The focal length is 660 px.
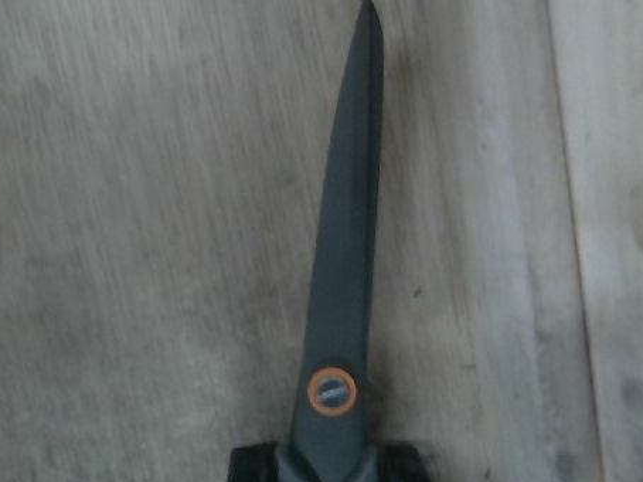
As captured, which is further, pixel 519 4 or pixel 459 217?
pixel 459 217

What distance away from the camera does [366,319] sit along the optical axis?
0.442 feet

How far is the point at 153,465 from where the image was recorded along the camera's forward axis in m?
0.15

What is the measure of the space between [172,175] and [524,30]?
7.8 centimetres

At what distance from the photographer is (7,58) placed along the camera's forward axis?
13.9 centimetres

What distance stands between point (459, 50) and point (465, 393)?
8.1cm

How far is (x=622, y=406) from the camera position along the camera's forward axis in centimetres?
11.7

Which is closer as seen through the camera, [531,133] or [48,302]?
[531,133]

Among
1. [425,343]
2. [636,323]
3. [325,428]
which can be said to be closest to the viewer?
[636,323]

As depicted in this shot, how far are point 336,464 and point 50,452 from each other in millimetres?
68

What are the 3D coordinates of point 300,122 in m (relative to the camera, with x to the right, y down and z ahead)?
(-0.005, -0.027, 0.149)

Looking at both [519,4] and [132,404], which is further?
[132,404]

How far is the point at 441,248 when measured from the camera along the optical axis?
157mm

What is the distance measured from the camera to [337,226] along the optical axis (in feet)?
0.44

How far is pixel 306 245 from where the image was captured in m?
0.15

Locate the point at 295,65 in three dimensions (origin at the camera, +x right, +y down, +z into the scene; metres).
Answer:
(-0.006, -0.039, 0.147)

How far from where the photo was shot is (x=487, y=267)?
0.14m

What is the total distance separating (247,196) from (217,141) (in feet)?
0.05

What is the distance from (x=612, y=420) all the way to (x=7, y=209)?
0.425 ft

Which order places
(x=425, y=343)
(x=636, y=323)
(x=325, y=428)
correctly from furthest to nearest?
(x=425, y=343) > (x=325, y=428) > (x=636, y=323)

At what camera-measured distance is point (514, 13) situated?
0.12 meters

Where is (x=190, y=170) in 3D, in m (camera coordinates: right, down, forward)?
(-0.030, -0.016, 0.147)

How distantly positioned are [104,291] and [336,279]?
0.05m
